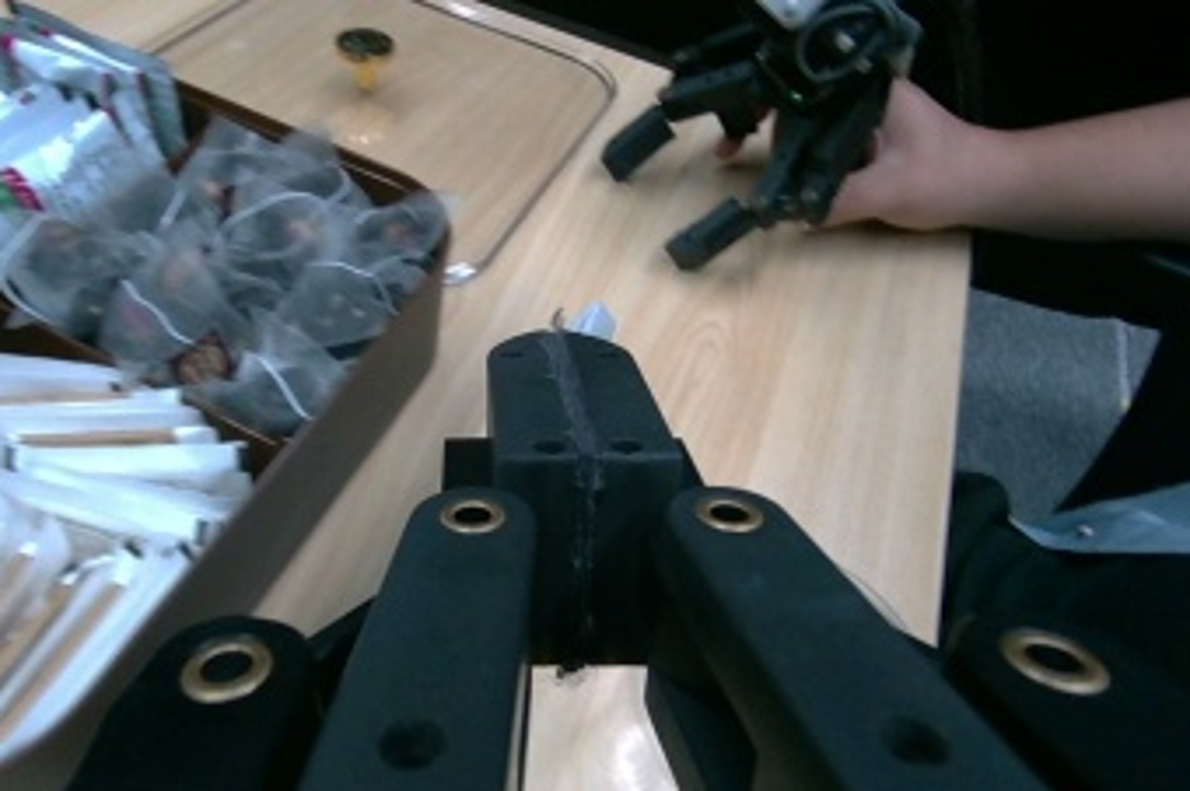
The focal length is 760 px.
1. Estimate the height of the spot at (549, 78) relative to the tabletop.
0.0 in
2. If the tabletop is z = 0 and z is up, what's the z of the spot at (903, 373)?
0.0 in
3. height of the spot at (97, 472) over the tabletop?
1.9 in
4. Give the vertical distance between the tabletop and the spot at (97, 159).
2.3 in
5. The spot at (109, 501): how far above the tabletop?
1.9 in
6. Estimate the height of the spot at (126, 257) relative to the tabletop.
2.5 in
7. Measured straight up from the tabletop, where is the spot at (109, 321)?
2.3 in
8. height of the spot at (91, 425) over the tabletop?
2.0 in
